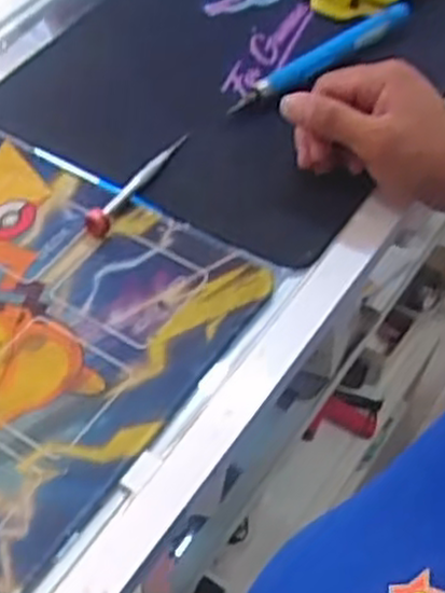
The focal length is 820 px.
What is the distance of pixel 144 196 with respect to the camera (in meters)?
0.571

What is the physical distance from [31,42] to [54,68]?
0.323 ft

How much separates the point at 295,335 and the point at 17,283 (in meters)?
0.181

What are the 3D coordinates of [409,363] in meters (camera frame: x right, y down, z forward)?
(0.313, 0.117, 1.432)

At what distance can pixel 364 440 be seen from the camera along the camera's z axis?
1.333 m

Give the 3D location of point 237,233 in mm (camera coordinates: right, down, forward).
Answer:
(9, -42, 568)

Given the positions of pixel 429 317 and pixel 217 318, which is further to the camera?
pixel 429 317

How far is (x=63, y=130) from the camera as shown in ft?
2.386

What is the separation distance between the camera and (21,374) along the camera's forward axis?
1.564 ft

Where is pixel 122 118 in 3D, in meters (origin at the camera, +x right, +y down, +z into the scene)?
(-0.091, -0.158, 0.751)

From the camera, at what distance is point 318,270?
1.810 ft

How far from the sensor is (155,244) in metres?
0.556

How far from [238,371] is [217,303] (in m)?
0.055

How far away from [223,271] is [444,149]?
160 mm

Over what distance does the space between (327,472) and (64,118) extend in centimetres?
75.6

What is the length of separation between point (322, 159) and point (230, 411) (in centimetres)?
20.2

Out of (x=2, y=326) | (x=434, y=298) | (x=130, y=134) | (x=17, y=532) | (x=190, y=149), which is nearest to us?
(x=17, y=532)

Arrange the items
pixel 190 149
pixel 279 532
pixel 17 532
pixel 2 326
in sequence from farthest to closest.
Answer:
pixel 279 532 > pixel 190 149 > pixel 2 326 > pixel 17 532

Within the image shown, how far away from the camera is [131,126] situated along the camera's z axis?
764 mm

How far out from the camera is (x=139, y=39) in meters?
0.713

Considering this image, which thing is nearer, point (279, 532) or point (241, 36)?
point (241, 36)

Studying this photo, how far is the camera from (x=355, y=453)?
1.317 metres

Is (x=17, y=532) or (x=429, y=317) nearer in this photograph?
(x=17, y=532)
